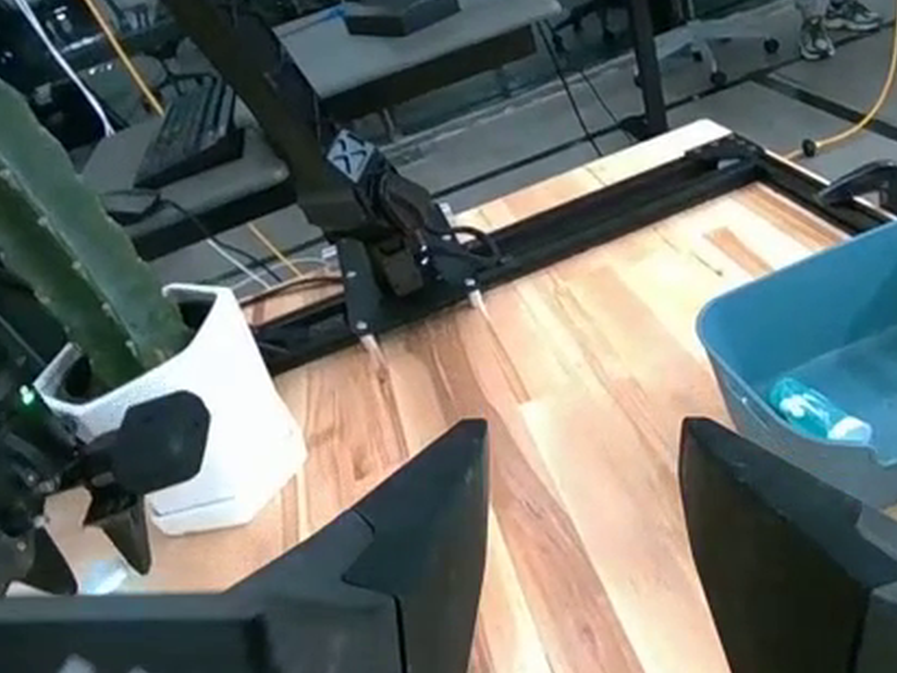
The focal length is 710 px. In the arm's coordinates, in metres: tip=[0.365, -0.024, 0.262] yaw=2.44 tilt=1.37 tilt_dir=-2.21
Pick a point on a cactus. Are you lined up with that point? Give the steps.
Cactus: pixel (3, 173)
Going straight down, the gripper lands: below the picture
Offset right in the picture ≈ -0.320 m
Offset up in the picture ≈ 0.299 m
Picture right, in the arm's axes = (cos(yaw), sin(yaw)) = (cos(2.44), sin(2.44)) = (-0.764, 0.645)
Picture up, in the arm's axes = (-sin(yaw), cos(yaw)) = (-0.645, -0.764)
Move = offset right * picture right + offset up * picture up = -0.320 * (-0.764, 0.645) + 0.299 * (-0.645, -0.764) = (0.052, -0.435) m
Goal = tip + move = (0.365, -0.024) + (0.052, -0.435) = (0.417, -0.459) m
Length of the move = sqrt(0.052^2 + (-0.435)^2) = 0.438 m
Lined up (within 0.02 m)? 0.438 >= 0.02, so no
